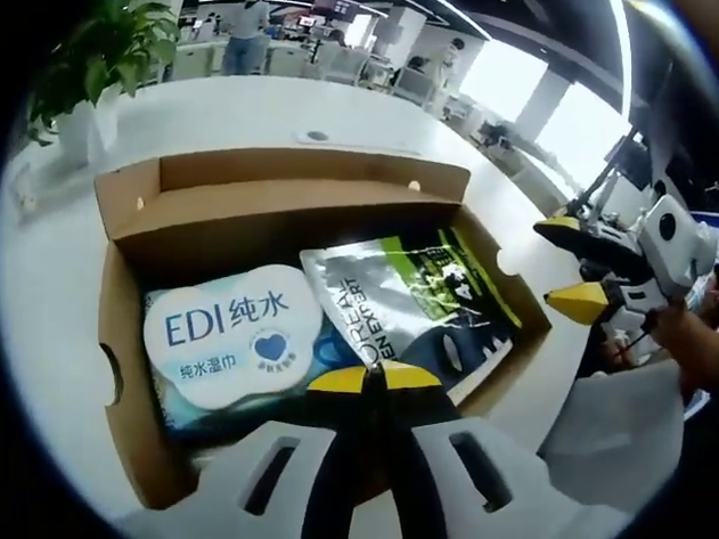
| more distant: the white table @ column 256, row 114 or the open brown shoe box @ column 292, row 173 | The white table |
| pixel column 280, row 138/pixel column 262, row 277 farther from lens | Pixel column 280, row 138 |
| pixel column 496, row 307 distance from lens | 18.1 cm |
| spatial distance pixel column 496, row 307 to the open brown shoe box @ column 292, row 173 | 26.3 cm |
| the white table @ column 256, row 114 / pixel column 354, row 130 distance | 21.9 cm |
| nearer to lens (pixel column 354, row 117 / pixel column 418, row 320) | Pixel column 418, row 320 |
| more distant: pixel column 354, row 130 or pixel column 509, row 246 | Pixel column 354, row 130 |
